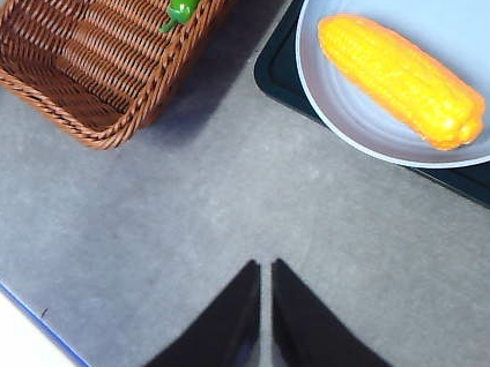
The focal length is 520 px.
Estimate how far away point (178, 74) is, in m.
0.40
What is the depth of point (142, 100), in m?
0.38
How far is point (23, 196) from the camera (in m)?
0.47
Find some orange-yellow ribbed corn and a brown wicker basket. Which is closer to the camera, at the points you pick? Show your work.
Orange-yellow ribbed corn: at (401, 76), depth: about 33.1 cm
Brown wicker basket: at (78, 46), depth: about 49.0 cm
Comparison: 33.1 < 49.0
Closer to the camera: orange-yellow ribbed corn
